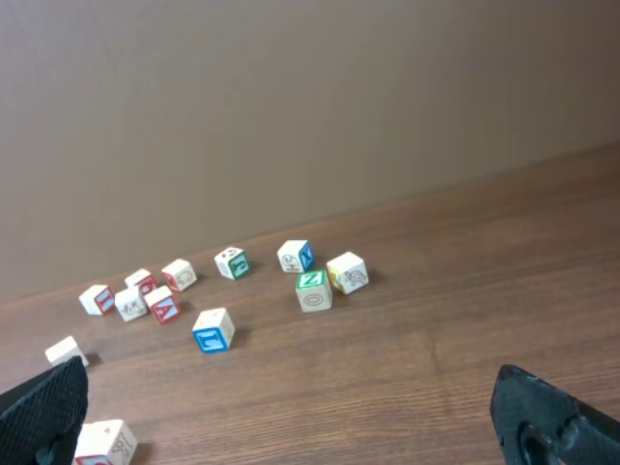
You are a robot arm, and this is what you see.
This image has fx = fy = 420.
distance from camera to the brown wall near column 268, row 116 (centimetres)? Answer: About 57.5 cm
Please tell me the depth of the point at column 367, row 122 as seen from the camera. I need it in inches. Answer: About 23.0 in
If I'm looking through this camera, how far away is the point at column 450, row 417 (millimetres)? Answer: About 290 mm
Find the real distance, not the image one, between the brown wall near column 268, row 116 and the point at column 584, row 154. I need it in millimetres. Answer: About 442 mm
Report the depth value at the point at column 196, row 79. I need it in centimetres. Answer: About 55.1 cm
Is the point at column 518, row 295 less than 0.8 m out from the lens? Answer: Yes
